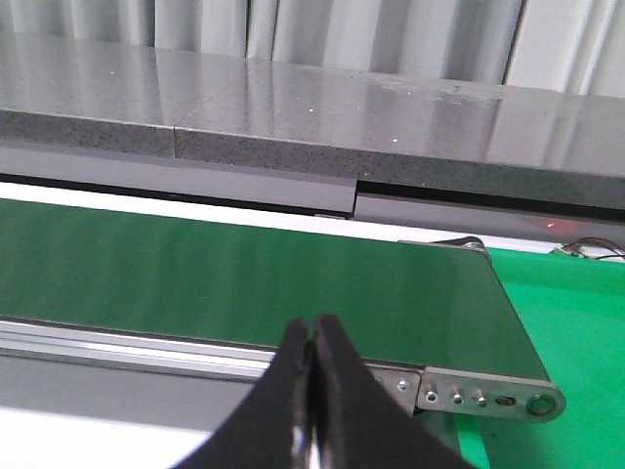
The green conveyor belt at x=243, y=282 appears at a camera distance of 340 millimetres.
The point at x=171, y=248 has a depth from the camera of 373 millimetres.
distance from the point at x=238, y=144 to the green conveyor belt at x=243, y=282 is roughly 270 millimetres
The camera's distance to the point at x=192, y=440 comes out to 307 millimetres.
The difference in camera distance, the point at x=238, y=144 minus the point at x=214, y=356, is 286 millimetres.
